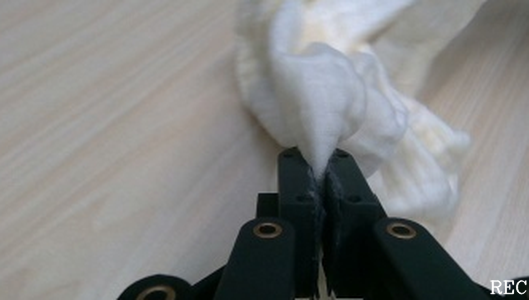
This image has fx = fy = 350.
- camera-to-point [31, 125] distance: 189 millimeters
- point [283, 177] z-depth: 92 millimeters
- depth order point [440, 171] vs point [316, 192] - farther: point [440, 171]
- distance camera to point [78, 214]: 161 millimeters
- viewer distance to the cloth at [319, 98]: 108 millimeters
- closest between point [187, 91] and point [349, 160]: point [349, 160]
